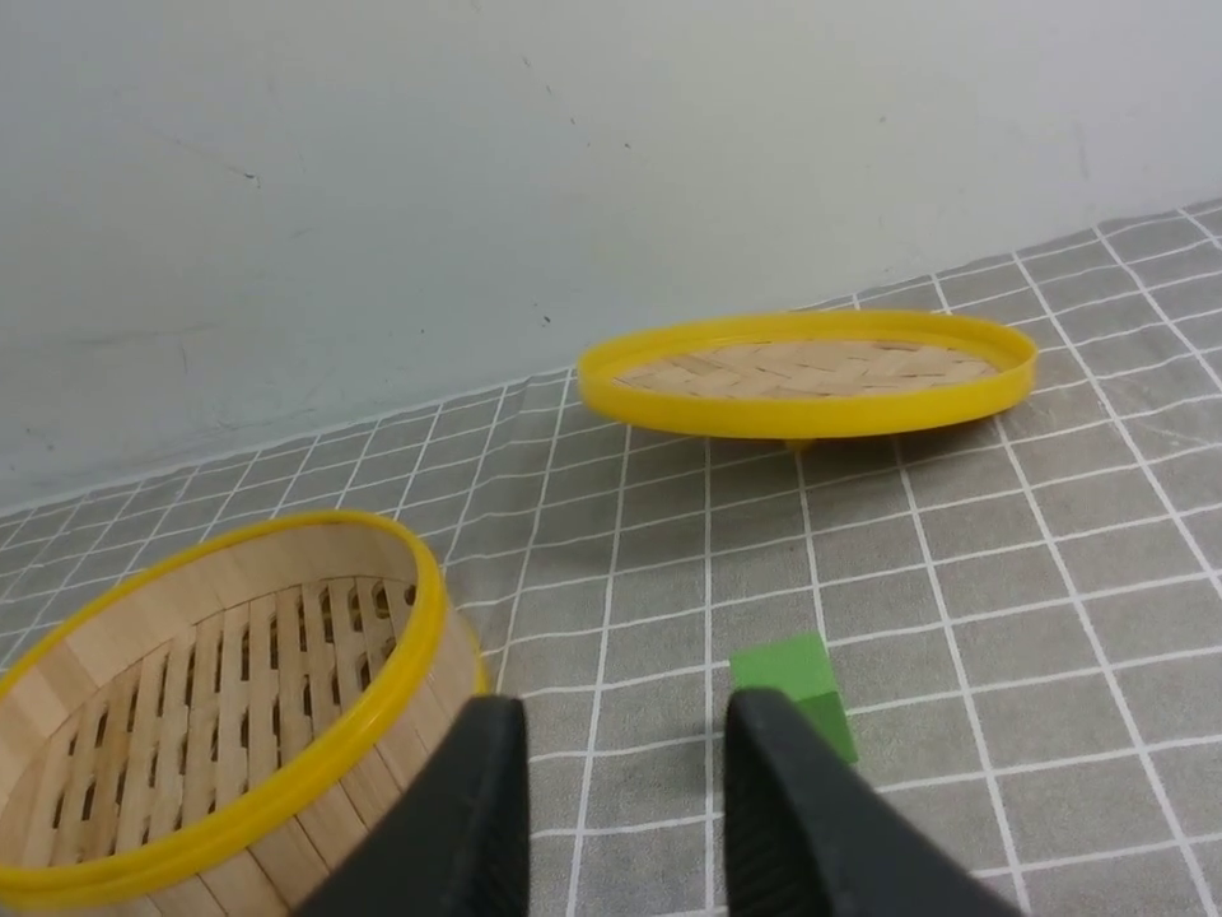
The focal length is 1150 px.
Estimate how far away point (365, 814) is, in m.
0.422
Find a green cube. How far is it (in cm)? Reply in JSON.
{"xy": [784, 666], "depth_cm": 41.0}
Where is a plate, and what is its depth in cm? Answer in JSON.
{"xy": [796, 377], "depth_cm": 61.8}
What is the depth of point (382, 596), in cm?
55.1
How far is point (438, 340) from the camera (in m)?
0.787
